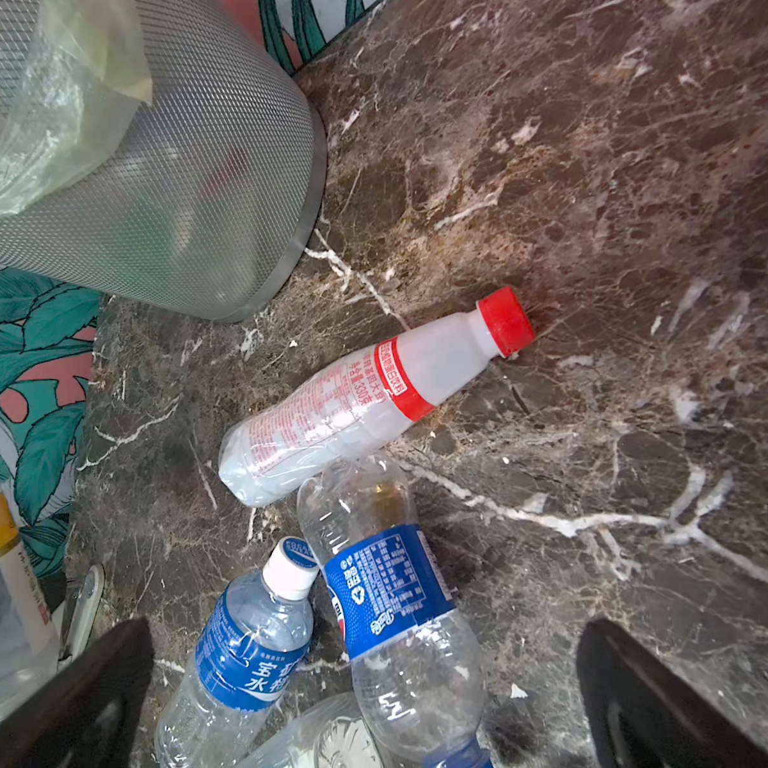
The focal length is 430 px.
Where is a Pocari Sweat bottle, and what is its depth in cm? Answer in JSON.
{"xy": [253, 644], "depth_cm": 24.4}
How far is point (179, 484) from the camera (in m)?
0.434
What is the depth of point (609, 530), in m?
0.192
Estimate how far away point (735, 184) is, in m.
0.182
